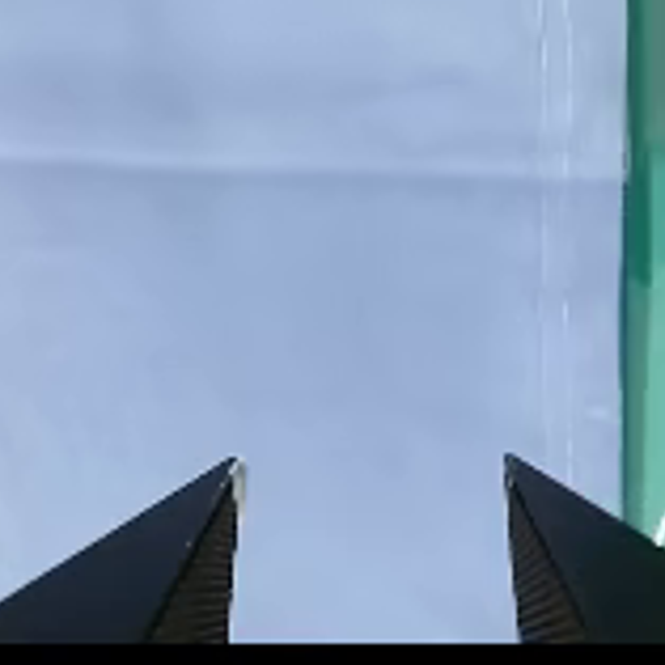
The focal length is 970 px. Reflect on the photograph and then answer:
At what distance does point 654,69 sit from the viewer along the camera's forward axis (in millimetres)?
252

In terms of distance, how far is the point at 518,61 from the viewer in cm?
26.0

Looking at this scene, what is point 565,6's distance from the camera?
0.25 m

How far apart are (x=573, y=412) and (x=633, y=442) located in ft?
0.06

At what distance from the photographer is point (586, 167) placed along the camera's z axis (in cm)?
26.4

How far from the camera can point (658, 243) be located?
26.4 centimetres

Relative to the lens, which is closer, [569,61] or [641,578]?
[641,578]

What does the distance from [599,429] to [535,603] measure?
141 mm

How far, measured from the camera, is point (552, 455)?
293 mm

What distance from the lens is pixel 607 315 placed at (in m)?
0.28

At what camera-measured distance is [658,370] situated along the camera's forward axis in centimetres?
27.4

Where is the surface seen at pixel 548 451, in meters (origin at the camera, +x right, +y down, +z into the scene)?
(0.065, 0.036, 0.293)

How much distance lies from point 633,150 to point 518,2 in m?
0.05

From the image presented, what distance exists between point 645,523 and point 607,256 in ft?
0.27

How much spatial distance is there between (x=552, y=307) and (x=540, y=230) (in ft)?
0.07

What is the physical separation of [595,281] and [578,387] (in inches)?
1.26

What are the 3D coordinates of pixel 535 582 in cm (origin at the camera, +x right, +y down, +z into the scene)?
(3.2, 4.0, 15.4)

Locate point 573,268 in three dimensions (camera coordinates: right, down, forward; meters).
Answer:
(0.068, -0.018, 0.273)

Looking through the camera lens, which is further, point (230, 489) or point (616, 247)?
point (616, 247)

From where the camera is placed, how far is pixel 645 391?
0.910ft
